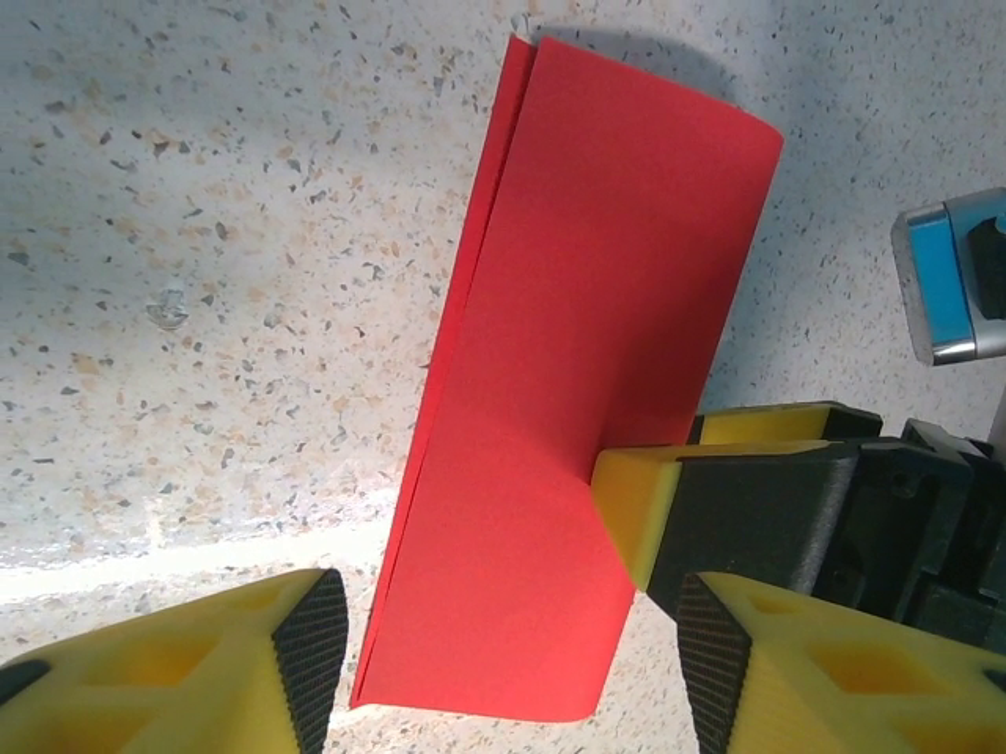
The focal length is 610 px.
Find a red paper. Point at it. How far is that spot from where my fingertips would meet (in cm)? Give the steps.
Where the fingertips would meet: pixel (511, 600), depth ~ 9.3 cm
Red paper: pixel (577, 338), depth ~ 17.9 cm
Ahead = object depth - fingertip depth = 17.9 - 9.3 = 8.6 cm
Right of the fingertips ~ 2.0 cm
Down from the fingertips ~ -4.5 cm
Distance = sqrt(ahead**2 + right**2 + down**2) = sqrt(8.6**2 + 2.0**2 + (-4.5)**2) = 9.9 cm
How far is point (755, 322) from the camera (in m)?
0.250
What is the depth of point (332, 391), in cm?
15.3
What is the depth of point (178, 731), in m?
0.052
